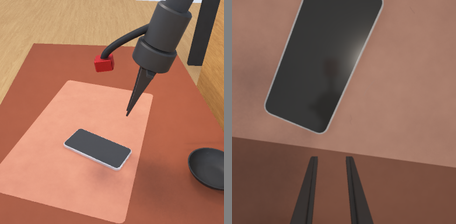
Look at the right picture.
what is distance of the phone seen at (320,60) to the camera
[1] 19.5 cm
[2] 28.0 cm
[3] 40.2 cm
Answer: [1] 19.5 cm
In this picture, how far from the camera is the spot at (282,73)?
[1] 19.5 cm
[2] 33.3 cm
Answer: [1] 19.5 cm
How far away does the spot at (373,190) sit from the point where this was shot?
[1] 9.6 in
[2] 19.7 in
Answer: [1] 9.6 in
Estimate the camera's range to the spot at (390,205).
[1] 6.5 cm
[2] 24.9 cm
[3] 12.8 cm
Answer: [2] 24.9 cm
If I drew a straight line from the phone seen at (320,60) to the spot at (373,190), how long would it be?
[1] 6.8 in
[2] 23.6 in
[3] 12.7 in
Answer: [1] 6.8 in
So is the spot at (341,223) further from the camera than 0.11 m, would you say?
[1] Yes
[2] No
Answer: [1] Yes
